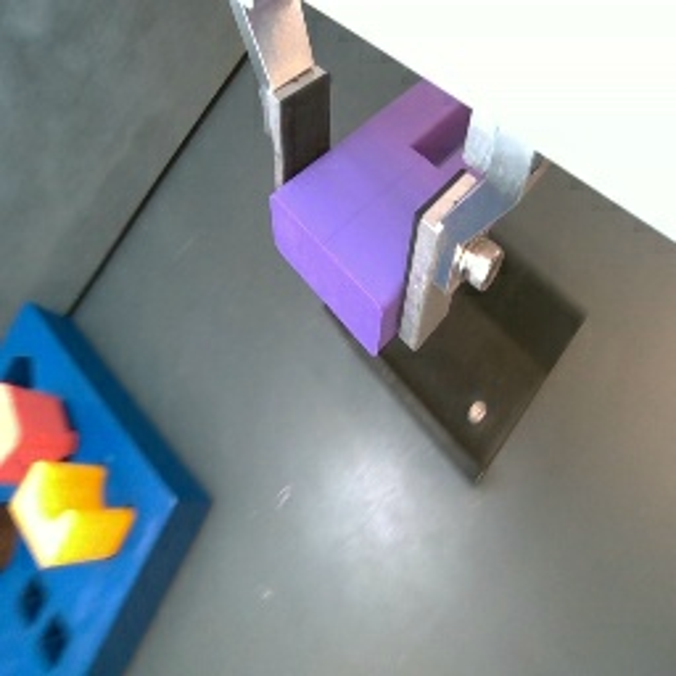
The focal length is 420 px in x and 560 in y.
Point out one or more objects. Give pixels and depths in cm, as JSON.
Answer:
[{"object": "purple block", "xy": [360, 233], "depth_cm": 13.7}]

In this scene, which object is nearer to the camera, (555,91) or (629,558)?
(555,91)

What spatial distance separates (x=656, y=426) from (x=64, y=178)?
0.51 meters

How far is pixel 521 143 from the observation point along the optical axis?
8.9 cm

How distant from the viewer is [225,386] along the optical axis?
35.9 cm

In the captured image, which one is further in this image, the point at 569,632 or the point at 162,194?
the point at 162,194

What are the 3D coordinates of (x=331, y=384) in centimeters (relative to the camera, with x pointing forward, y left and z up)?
(33.1, -0.1, -2.6)

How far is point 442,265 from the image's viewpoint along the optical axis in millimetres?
110

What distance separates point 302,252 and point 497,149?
7.2cm

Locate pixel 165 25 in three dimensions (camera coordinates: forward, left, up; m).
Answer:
(0.394, 0.159, 0.228)

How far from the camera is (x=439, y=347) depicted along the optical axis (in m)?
0.30

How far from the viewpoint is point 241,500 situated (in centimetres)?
33.3

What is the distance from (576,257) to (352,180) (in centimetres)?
22.3

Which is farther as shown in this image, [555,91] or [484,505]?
[484,505]

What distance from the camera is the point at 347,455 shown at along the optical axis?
0.32m

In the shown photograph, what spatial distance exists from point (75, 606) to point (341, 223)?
307 millimetres

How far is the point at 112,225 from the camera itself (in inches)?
16.54

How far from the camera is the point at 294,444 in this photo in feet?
1.08
